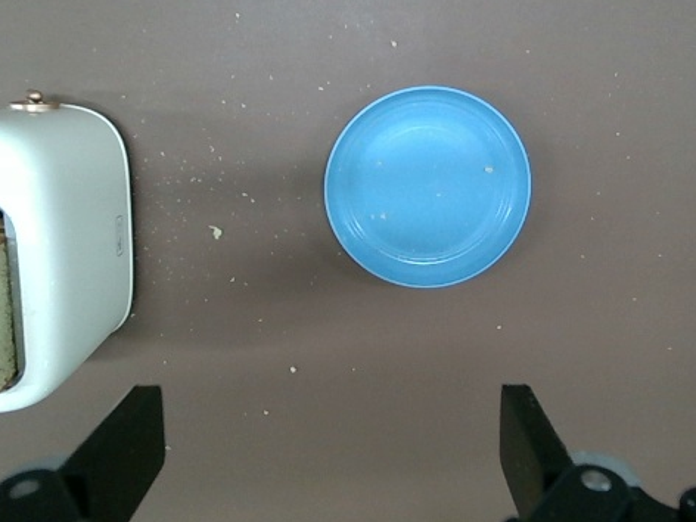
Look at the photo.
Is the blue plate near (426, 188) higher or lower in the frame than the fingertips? Higher
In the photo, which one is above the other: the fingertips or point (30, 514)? The fingertips
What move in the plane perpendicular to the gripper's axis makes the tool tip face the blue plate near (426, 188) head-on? Right: 65mm / up: 19mm
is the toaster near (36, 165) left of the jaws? Yes
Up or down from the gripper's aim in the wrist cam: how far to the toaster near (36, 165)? Up: 51mm
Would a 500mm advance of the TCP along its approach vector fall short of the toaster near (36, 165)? No
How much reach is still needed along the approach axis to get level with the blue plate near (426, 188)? 405mm
